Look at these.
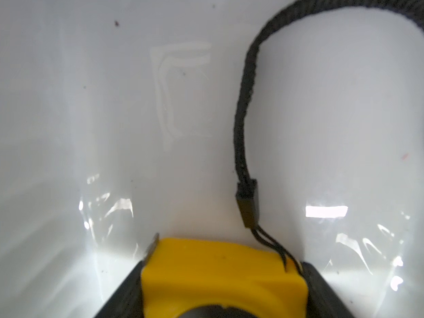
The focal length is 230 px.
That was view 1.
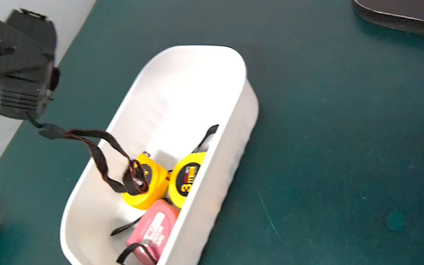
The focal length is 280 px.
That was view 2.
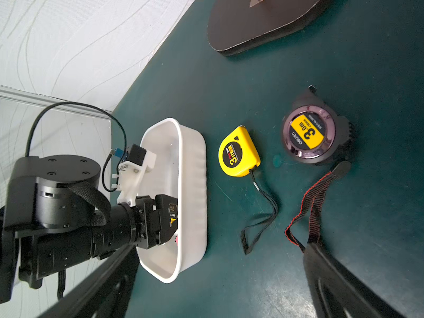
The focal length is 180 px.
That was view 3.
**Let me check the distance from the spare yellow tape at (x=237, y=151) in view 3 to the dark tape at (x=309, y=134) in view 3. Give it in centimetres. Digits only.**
9.6

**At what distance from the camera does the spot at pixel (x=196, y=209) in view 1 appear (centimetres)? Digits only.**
9.2

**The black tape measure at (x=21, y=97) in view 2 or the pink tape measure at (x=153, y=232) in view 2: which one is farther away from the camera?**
pink tape measure

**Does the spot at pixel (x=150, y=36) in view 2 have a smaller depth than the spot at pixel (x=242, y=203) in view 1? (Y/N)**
N

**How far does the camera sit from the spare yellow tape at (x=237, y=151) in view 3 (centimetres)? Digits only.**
24.6

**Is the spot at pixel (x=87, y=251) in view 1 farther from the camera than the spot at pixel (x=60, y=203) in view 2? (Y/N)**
N

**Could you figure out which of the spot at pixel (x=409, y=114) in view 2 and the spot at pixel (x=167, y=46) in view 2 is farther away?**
spot at pixel (x=167, y=46) in view 2

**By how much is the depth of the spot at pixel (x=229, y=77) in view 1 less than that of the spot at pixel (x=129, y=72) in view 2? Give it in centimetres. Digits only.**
45.2

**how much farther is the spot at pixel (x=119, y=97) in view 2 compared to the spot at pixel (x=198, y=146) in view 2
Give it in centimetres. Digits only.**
15.9

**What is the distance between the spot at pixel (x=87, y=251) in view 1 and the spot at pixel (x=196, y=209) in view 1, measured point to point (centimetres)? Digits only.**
5.4

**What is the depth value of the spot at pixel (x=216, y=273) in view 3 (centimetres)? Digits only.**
28.8

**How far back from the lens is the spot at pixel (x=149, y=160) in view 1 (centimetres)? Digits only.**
8.5

